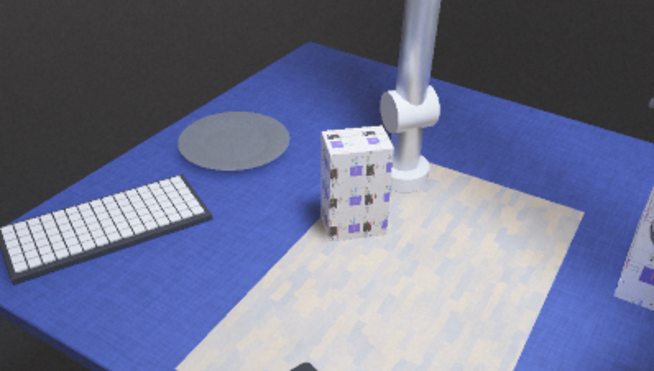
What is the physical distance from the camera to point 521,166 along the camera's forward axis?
47.53 inches

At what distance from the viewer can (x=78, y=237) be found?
1.016m

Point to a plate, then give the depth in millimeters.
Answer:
[234, 140], 1262 millimeters

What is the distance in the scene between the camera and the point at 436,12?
96.6cm

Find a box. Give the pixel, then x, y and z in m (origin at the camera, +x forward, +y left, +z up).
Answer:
(355, 183), at (0.972, -0.043, 0.002)

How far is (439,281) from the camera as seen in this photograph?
959 mm

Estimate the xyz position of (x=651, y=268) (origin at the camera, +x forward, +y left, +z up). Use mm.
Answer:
(879, -449, -115)

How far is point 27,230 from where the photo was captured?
1.024 m

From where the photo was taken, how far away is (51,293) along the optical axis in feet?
3.082

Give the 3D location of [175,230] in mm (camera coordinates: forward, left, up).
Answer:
(1044, 238, -73)

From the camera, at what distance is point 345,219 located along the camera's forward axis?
39.72 inches

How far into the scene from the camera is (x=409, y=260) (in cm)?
99.7

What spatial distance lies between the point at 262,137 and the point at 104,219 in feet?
1.145
